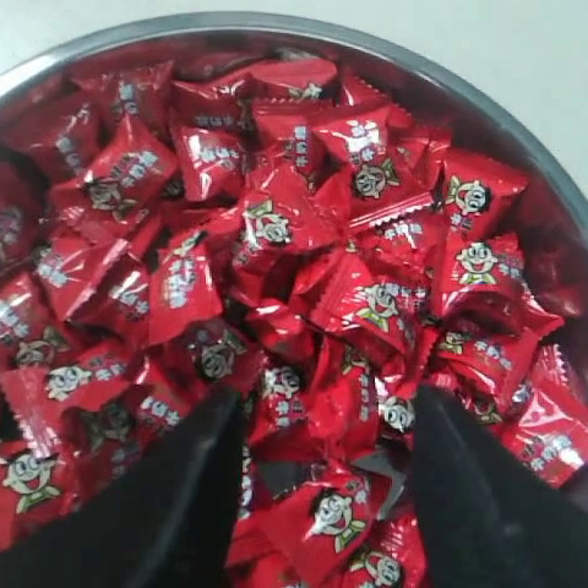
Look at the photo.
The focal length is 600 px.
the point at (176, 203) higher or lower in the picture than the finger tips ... higher
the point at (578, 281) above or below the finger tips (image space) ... above
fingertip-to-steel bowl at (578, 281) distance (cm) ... 12
